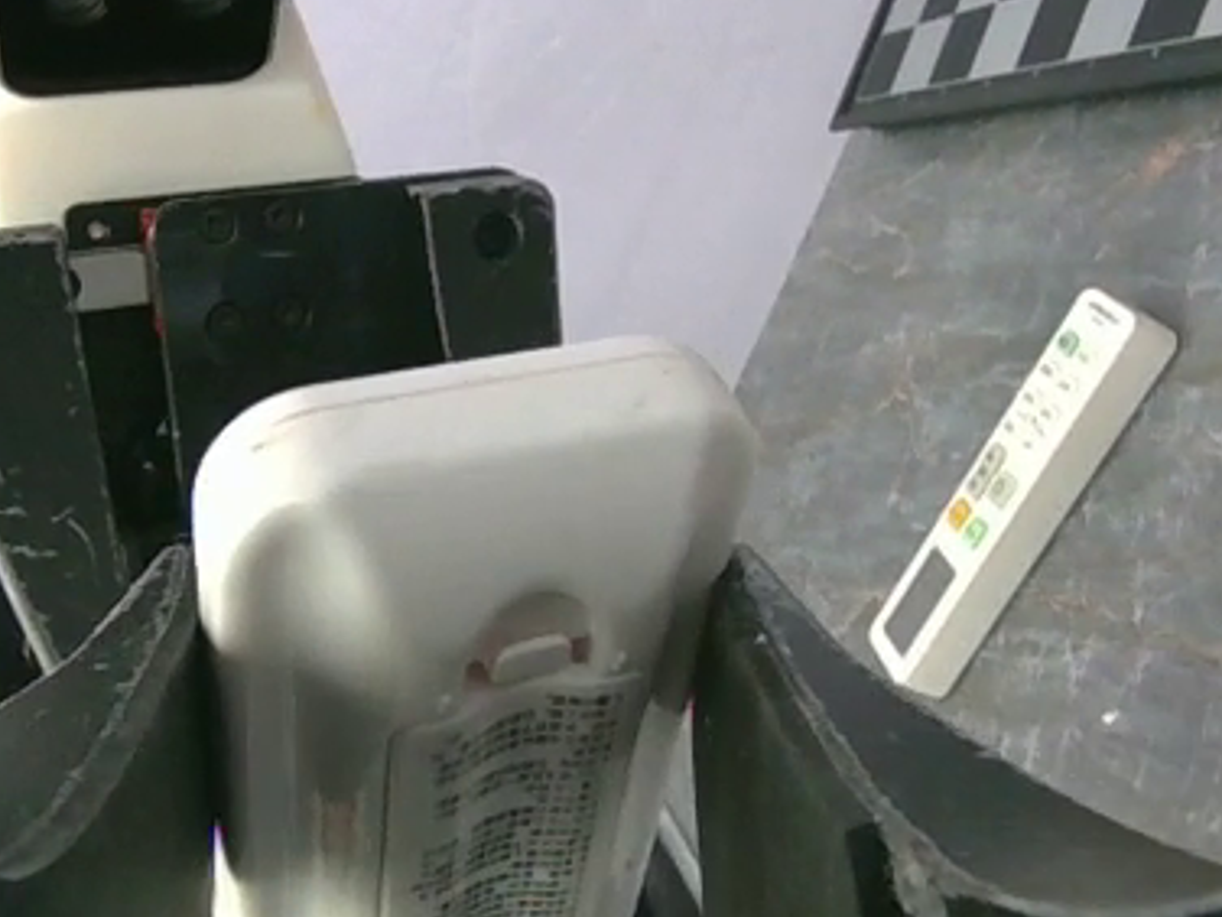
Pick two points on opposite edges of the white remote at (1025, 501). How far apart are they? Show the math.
Actual span ≈ 3.5 cm
Edges: (972, 467), (1060, 523)
Span in the image = √((1060 − 972)² + (523 − 467)²) = 104 px
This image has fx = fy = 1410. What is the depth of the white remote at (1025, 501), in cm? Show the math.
Depth = focal length × actual span ÷ span in the image = 1410 × 3.5 ÷ 104 = 47.5 cm
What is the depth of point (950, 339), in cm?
57.6
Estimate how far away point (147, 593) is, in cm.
12.5
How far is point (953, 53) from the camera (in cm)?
61.7
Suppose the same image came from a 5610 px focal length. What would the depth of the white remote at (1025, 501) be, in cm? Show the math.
Depth = focal length × actual span ÷ span in the image = 5610 × 3.5 ÷ 104 = 188.8 cm
